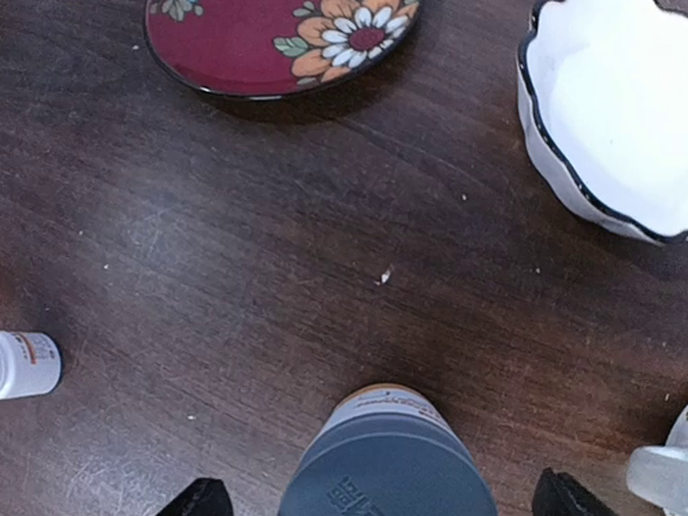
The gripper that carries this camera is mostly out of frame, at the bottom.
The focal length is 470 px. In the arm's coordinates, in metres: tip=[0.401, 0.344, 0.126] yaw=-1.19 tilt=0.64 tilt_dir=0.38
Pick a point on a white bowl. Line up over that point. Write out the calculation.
White bowl: at (643, 133)
Where the gripper would land: (382, 504)
Offset right in the picture ≈ 0.144 m
Offset up in the picture ≈ 0.144 m
Picture right, in the arm's axes = (cos(yaw), sin(yaw)) = (cos(-1.19), sin(-1.19)) = (0.372, -0.928)
Picture up, in the arm's axes = (-sin(yaw), cos(yaw)) = (0.928, 0.372)
Move = offset right × picture right + offset up × picture up = 0.144 × (0.372, -0.928) + 0.144 × (0.928, 0.372) = (0.187, -0.080) m
Goal = tip + move = (0.401, 0.344) + (0.187, -0.080) = (0.588, 0.264) m
Distance to move = √(0.187² + (-0.080)²) = 0.203 m
Lined up before moving (within 0.02 m)? 0.203 ≥ 0.02, so no
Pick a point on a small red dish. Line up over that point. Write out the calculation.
Small red dish: at (260, 14)
Where the gripper would land: (382, 504)
Offset right in the picture ≈ -0.064 m
Offset up in the picture ≈ 0.215 m
Picture right, in the arm's axes = (cos(yaw), sin(yaw)) = (cos(-1.19), sin(-1.19)) = (0.372, -0.928)
Picture up, in the arm's axes = (-sin(yaw), cos(yaw)) = (0.928, 0.372)
Move = offset right × picture right + offset up × picture up = -0.064 × (0.372, -0.928) + 0.215 × (0.928, 0.372) = (0.176, 0.139) m
Goal = tip + move = (0.401, 0.344) + (0.176, 0.139) = (0.577, 0.483) m
Distance to move = √(0.176² + 0.139²) = 0.224 m
Lined up before moving (within 0.02 m)? 0.224 ≥ 0.02, so no
